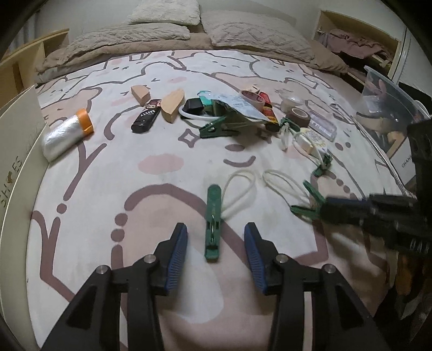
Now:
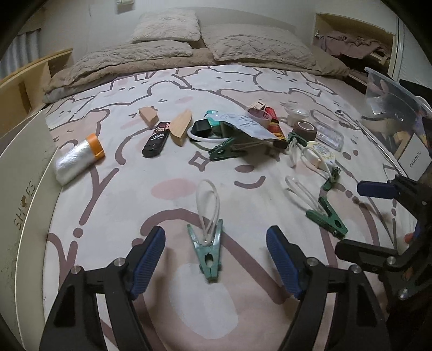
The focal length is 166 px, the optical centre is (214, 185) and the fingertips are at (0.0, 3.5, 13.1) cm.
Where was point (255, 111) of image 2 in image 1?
[249, 94]
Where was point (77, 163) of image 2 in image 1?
[65, 138]
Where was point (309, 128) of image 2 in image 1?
[303, 116]
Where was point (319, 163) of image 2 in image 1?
[310, 149]
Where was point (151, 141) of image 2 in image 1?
[142, 117]
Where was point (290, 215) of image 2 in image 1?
[279, 197]
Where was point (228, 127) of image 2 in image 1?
[220, 106]
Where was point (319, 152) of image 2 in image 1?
[312, 139]
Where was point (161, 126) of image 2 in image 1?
[152, 103]
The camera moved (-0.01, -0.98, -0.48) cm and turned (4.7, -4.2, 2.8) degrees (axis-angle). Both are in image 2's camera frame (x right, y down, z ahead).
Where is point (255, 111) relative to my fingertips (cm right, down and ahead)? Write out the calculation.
Match in image 1: (249, 94)
Lens distortion: too large to triangulate
Depth ≈ 24.8 cm
Right of the camera ≈ 6.7 cm
Down from the camera ≈ -12.1 cm
From the fingertips = (right, down, depth) - fingertips = (6.7, -12.1, 24.8) - (0.0, 3.5, 13.1) = (6.7, -15.6, 11.7) cm
Between the fingers? no
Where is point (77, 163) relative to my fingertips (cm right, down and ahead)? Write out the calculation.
Match in image 1: (65, 138)
Lens distortion: too large to triangulate
Depth ≈ 17.5 cm
Right of the camera ≈ -19.3 cm
Down from the camera ≈ -3.1 cm
From the fingertips = (right, down, depth) - fingertips = (-19.3, -3.1, 17.5) - (0.0, 3.5, 13.1) = (-19.3, -6.6, 4.4) cm
Between the fingers? no
